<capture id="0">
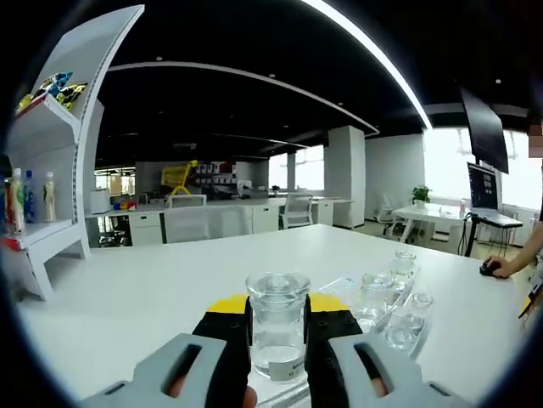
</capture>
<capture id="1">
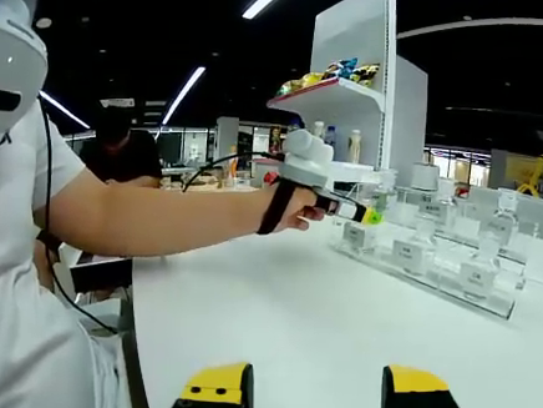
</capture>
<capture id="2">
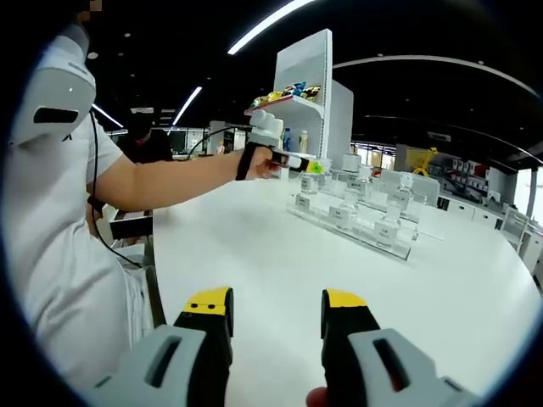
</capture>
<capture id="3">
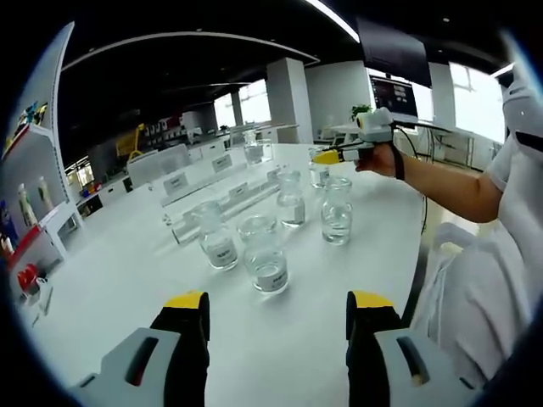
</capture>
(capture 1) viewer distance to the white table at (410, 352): 17.9 cm
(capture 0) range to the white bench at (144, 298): 29.9 cm
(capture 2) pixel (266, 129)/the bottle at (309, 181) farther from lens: the bottle at (309, 181)
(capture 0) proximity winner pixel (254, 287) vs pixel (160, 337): pixel (254, 287)
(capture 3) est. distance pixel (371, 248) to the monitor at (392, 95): 98.2 cm
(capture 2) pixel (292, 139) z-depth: 137.0 cm
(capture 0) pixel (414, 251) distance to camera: 58.5 cm
